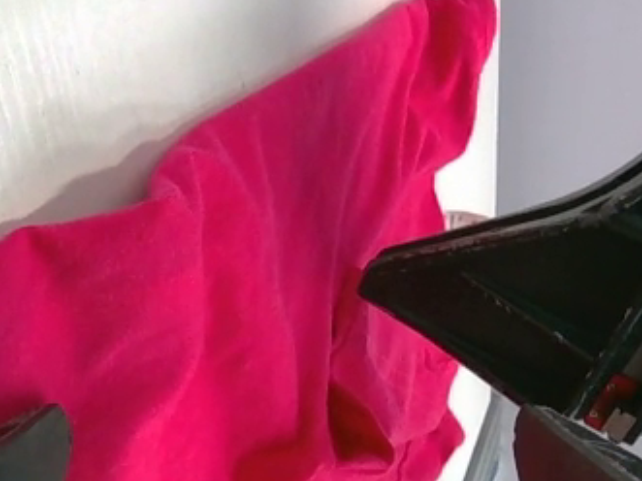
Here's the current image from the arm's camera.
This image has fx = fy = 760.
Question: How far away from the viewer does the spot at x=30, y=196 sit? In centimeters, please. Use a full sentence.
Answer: From the viewpoint of this photo, the spot at x=30, y=196 is 14.4 cm away.

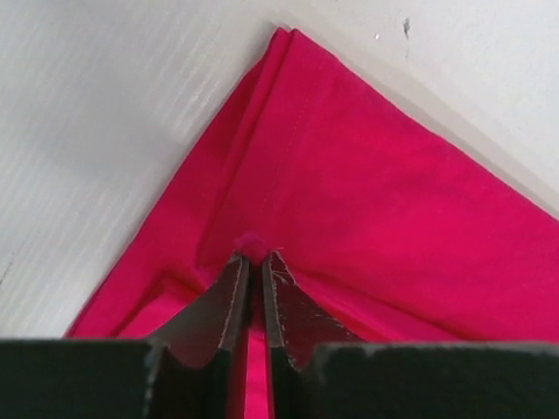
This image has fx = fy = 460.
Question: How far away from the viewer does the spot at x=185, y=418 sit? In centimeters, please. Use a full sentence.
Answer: From the viewpoint of this photo, the spot at x=185, y=418 is 4.1 cm away.

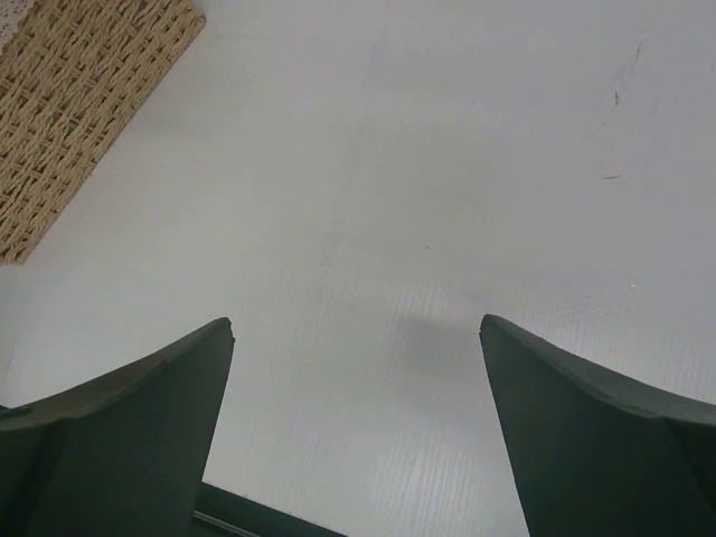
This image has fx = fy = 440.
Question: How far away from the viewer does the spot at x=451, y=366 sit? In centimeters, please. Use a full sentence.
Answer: From the viewpoint of this photo, the spot at x=451, y=366 is 36.4 cm away.

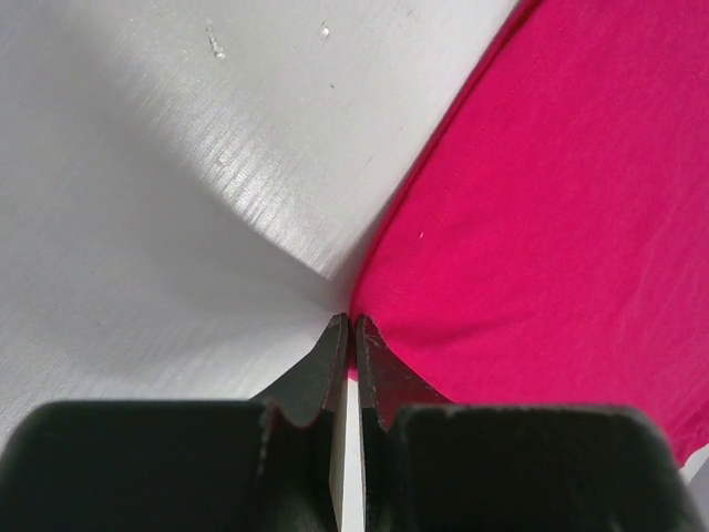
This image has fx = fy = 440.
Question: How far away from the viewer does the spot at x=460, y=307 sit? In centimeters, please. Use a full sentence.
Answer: From the viewpoint of this photo, the spot at x=460, y=307 is 18.0 cm away.

